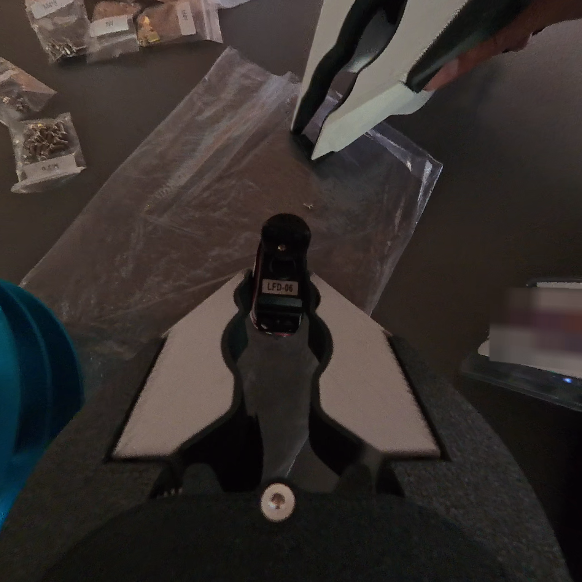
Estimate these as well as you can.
The small black servo motor at (280, 286) and the spot at pixel (205, 57) sit about 20 centimeters from each other.
The camera's distance to the small black servo motor at (280, 286) comes out to 13 centimeters.
For the spot at pixel (490, 481) versus the spot at pixel (488, 244), closer to the camera is the spot at pixel (490, 481).
The segment joining the spot at pixel (426, 566) and the spot at pixel (257, 343) has a length of 12 centimeters.
From the spot at pixel (488, 244) to the spot at pixel (490, 481) it is 16 centimeters.
